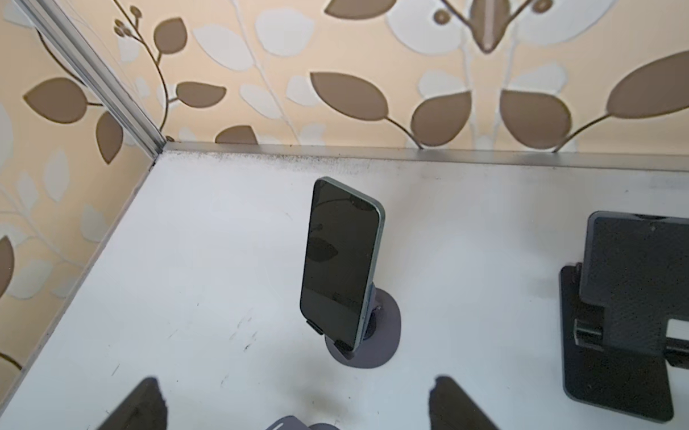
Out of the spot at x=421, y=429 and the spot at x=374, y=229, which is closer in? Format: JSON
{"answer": "spot at x=374, y=229"}
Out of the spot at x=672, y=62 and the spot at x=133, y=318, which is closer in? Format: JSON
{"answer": "spot at x=672, y=62"}
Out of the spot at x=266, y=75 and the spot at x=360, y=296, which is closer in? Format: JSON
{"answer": "spot at x=360, y=296"}
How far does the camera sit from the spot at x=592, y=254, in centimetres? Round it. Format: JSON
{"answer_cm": 31}
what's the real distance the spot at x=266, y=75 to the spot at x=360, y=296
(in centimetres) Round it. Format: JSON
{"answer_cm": 33}
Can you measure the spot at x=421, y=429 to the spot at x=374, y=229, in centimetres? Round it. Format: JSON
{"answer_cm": 19}
